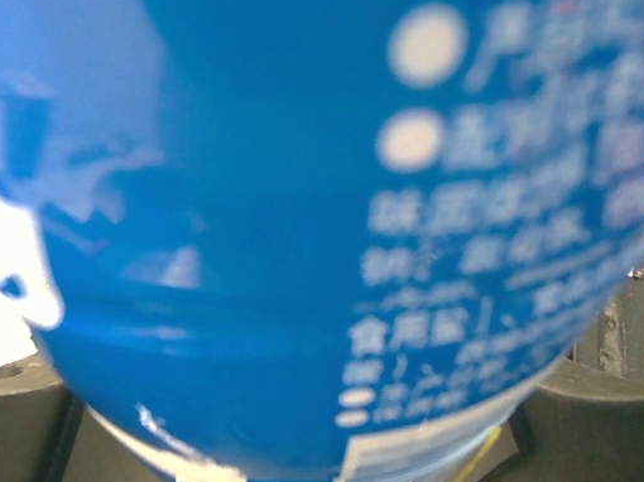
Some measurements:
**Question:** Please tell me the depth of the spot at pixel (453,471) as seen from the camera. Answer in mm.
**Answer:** The depth is 82mm.

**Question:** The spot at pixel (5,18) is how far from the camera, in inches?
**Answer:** Somewhere near 1.5in.

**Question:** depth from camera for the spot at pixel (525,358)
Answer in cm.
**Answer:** Somewhere near 6.4cm.

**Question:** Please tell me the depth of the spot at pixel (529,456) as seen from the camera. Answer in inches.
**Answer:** It's about 2.6in away.

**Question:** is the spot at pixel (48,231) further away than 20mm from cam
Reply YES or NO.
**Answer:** YES

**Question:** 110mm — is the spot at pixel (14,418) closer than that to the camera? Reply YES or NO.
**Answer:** YES

